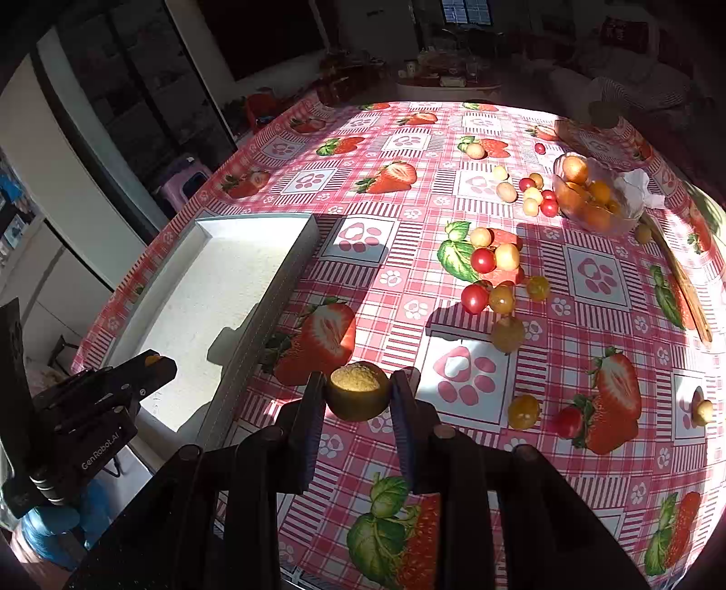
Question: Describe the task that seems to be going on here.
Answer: Small round fruits seem to be getting picked up from the table with a gripper, perhaps to be sorted.

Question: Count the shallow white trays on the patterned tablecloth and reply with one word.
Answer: One

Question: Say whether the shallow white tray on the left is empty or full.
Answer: The shallow white tray is empty.

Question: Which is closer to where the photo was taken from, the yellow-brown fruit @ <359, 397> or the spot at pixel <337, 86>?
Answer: the yellow-brown fruit @ <359, 397>

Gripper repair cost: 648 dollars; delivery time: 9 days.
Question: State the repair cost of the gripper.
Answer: The gripper repair costs 648 dollars.

